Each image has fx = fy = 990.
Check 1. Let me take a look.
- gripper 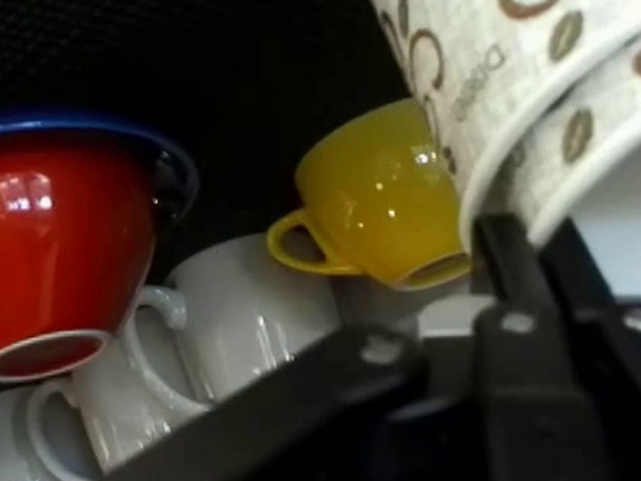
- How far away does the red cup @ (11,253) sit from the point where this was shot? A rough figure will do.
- Roughly 31 cm.
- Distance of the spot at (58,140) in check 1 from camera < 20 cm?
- No.
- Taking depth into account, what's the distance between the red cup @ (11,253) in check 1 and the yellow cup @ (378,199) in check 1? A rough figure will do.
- Roughly 16 cm.
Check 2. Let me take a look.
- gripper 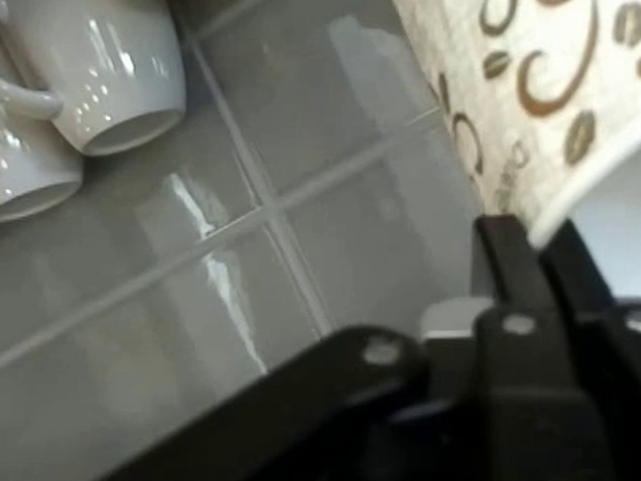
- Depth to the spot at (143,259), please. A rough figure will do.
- Roughly 57 cm.
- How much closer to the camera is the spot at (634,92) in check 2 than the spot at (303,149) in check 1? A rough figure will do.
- 27 cm.
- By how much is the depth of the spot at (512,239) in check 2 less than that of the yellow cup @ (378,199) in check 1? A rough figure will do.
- 25 cm.
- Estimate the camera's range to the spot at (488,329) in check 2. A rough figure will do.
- Roughly 13 cm.
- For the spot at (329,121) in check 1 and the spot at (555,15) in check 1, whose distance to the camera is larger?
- The spot at (329,121) in check 1.
